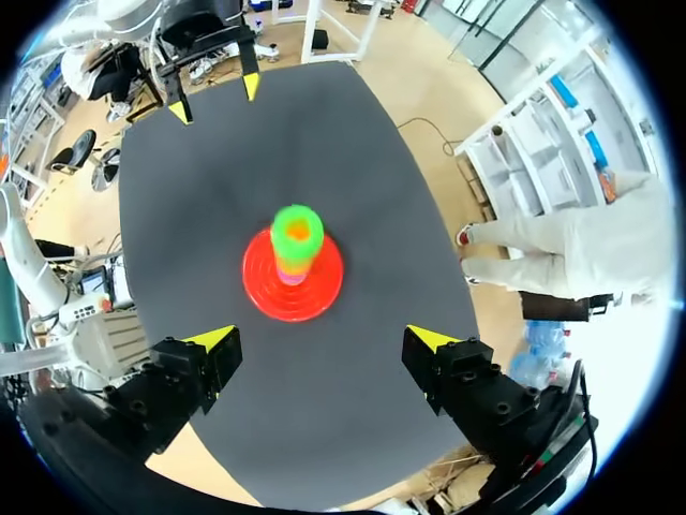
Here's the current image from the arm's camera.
Where along the depth axis is the spot at pixel (497,129), counting from the camera? Tell me briefly.
The spot at pixel (497,129) sits about 93.8 cm away.
Need depth of the spot at pixel (434,78) from the camera. Tell me briefly.
155.7 cm from the camera.
Need the camera-distance difference: the spot at pixel (401,187) minus the spot at pixel (247,394). Tell me briefly.
Around 11.1 cm deeper.
What's the depth to the spot at pixel (478,89)? Tell me briefly.
Maybe 167.7 cm.
Determine whether the spot at pixel (366,92) is positioned at a distance of less than 30 cm from the camera.
No
How far off is the spot at pixel (170,261) from whoever took this picture? Tell me briefly.
Close to 35.4 cm.
How far is it from the spot at pixel (497,129) over to the spot at pixel (434,78)? Tell me briefly.
I get 112.6 cm.
